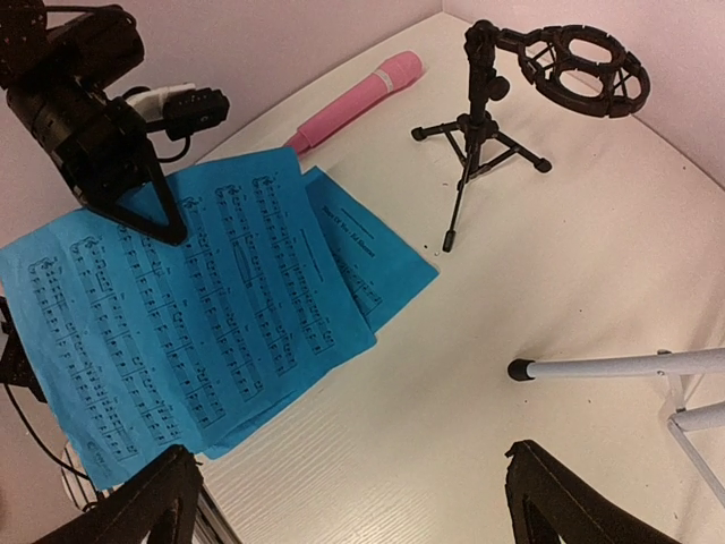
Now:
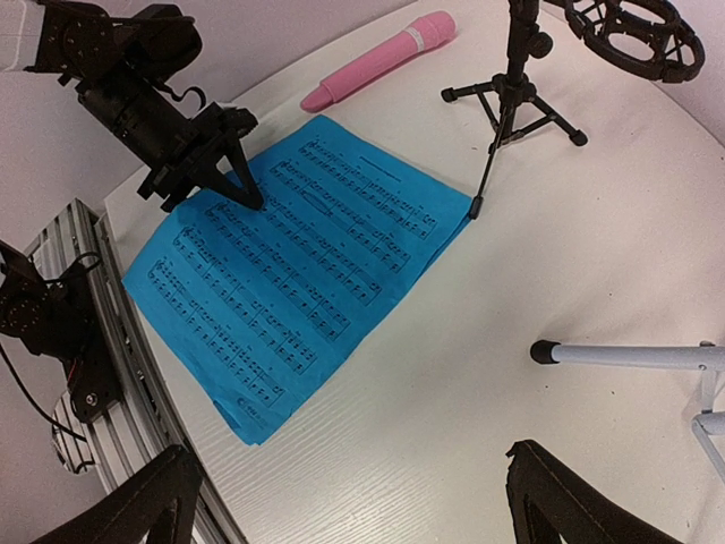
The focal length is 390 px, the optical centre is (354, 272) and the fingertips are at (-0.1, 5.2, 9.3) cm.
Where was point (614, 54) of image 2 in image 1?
[563, 98]
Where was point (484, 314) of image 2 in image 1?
[461, 339]
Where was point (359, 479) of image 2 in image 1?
[359, 499]
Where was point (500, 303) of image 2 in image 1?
[475, 327]
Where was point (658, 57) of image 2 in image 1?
[605, 93]
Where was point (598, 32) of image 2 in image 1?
[549, 76]
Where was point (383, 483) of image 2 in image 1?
[381, 501]
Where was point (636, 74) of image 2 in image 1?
[584, 113]
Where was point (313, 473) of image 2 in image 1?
[315, 496]
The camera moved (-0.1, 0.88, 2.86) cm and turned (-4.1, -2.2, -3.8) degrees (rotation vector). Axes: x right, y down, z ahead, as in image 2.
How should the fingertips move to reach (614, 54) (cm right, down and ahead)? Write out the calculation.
Match in image 1: (563, 98)
Lens distortion: too large to triangulate
Depth by eye ≈ 16.5 cm
Right of the camera ≈ 14.9 cm
Down from the camera ≈ -12.5 cm
Offset = (right, down, depth) − fingertips = (14.9, -12.5, 16.5) − (-0.1, 5.2, 9.3) = (15.0, -17.7, 7.2) cm
Would closing now pinch that exact spot? no
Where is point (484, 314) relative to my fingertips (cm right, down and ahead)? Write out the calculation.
Match in image 1: (461, 339)
Lens distortion: small
Without the rotation = (461, 339) rotated by (4.1, 2.2, 3.8) degrees = (472, 319)
Shift in x = 472 − 484 = -12 px
Pixels from centre = 472 − 354 = 118 px
Depth = (focal length × move right − pixels from centre × move ahead) ÷ shift = (390 × (-0.1) − 118 × 2.86) ÷ (-12) = (-39 − 337.48) ÷ (-12) = -376.48 ÷ (-12) = 31.4 cm
Right of the camera ≈ 10.8 cm
Down from the camera ≈ 3.5 cm
Offset = (right, down, depth) − fingertips = (10.8, 3.5, 31.4) − (-0.1, 5.2, 9.3) = (10.9, -1.7, 22.1) cm
Would closing now pinch that exact spot? no
